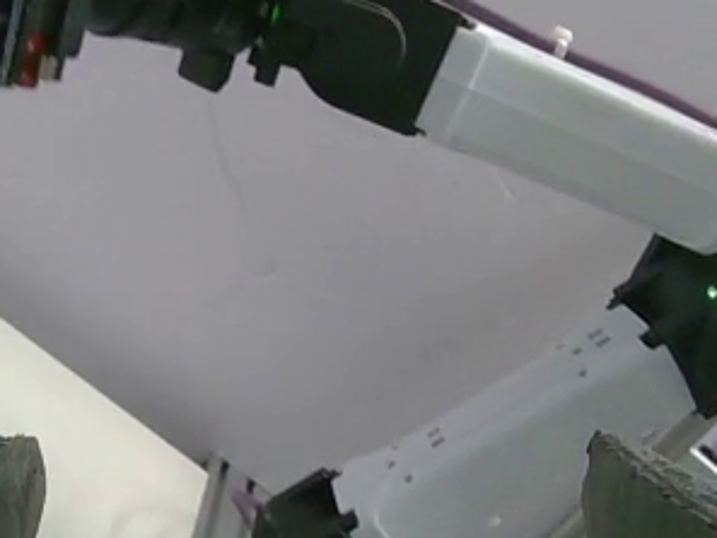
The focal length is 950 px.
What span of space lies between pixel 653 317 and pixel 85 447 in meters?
0.417

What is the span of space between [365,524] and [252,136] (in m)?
0.393

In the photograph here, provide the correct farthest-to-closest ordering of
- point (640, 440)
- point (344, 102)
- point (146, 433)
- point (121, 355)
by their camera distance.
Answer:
point (121, 355) → point (146, 433) → point (640, 440) → point (344, 102)

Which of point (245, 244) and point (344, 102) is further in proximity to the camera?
point (245, 244)

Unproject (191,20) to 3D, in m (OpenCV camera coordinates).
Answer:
(-0.070, -0.103, 0.398)

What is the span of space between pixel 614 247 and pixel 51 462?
498mm

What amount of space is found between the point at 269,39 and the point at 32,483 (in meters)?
0.315

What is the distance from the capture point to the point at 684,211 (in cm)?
47.1

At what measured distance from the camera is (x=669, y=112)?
0.461m

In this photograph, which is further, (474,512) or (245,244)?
(245,244)

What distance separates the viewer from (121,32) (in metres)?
0.383

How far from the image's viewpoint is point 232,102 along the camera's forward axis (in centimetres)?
78.7

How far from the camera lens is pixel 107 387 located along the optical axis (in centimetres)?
83.2

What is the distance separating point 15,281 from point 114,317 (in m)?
0.090

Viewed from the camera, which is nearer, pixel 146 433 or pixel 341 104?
pixel 341 104

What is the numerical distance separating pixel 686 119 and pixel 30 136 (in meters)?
0.536

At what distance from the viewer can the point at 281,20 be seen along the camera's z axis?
0.424 meters

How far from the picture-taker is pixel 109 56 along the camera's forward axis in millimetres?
773

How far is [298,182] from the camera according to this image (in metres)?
0.804

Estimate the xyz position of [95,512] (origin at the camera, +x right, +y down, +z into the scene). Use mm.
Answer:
(-179, 166, 625)

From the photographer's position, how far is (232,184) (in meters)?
0.801

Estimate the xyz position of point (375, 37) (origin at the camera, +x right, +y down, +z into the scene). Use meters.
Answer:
(0.007, -0.102, 0.429)

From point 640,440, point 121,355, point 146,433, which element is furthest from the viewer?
point 121,355
